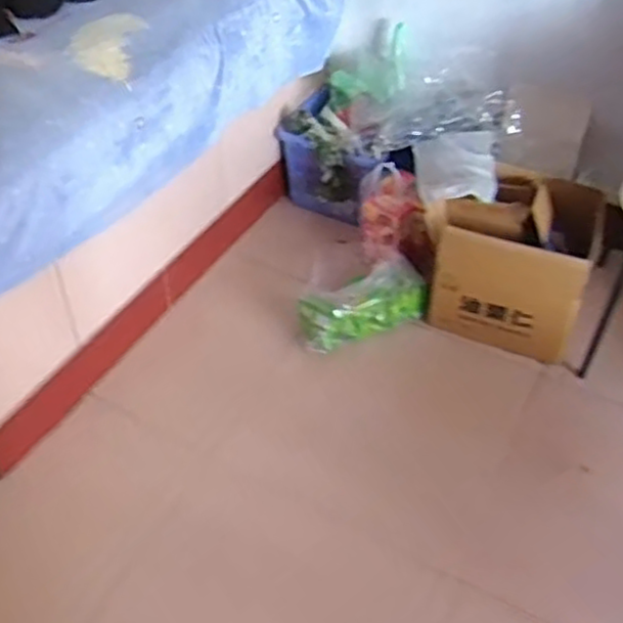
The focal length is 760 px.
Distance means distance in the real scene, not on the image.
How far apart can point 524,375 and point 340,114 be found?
91.7 centimetres

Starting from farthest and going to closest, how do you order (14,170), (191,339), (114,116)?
(191,339) > (114,116) > (14,170)

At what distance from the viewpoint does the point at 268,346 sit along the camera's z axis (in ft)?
6.422

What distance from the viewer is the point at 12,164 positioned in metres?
1.328

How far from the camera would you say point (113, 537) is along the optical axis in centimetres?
177.1

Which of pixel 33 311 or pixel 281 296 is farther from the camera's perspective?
pixel 281 296

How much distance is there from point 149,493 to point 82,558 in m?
0.193

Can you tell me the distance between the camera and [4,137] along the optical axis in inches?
52.53

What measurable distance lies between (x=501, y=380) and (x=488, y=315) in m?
0.167

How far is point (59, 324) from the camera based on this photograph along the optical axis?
168.1 cm

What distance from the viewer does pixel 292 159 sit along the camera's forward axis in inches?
86.73

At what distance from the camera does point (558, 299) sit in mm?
1796

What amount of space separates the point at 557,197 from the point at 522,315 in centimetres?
30.3

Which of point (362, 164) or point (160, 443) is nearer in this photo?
point (160, 443)

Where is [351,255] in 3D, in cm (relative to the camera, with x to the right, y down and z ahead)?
(11.5, -16.5, 215.3)

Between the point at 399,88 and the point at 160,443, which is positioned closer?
the point at 160,443

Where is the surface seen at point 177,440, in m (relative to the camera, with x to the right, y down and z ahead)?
(-0.319, 0.302, 1.852)

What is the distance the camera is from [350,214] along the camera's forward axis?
86.39 inches

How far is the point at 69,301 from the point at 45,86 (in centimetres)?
47.1

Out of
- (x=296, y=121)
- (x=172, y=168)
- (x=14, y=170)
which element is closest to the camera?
(x=14, y=170)

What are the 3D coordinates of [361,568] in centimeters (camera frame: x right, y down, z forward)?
(10.5, 52.2, 161.5)

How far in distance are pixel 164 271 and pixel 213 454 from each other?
469mm

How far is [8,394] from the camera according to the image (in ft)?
5.273
